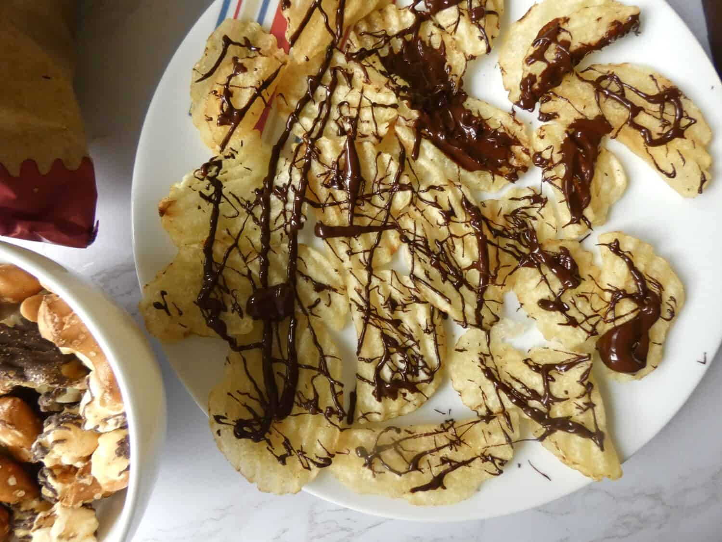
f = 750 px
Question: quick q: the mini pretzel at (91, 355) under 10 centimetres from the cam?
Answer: no

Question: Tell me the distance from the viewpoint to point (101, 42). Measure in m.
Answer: Depth: 0.303 metres.

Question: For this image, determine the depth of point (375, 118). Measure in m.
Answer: Somewhere near 0.280 metres.

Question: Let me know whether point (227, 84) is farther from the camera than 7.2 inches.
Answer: yes

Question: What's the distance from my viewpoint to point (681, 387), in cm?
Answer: Estimated at 27.5 centimetres.

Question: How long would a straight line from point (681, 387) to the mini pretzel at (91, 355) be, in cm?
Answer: 20.9 centimetres or so.

